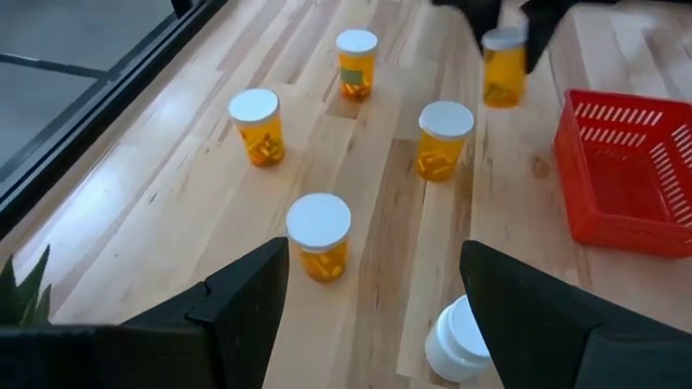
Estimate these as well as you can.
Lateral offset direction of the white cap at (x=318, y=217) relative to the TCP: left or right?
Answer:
left
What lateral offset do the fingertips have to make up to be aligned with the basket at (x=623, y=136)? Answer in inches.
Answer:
right by 11 inches
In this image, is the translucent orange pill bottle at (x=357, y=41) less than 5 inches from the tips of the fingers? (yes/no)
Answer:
no
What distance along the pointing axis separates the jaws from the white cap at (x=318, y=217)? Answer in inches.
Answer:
5 inches
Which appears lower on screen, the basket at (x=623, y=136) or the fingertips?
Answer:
the fingertips
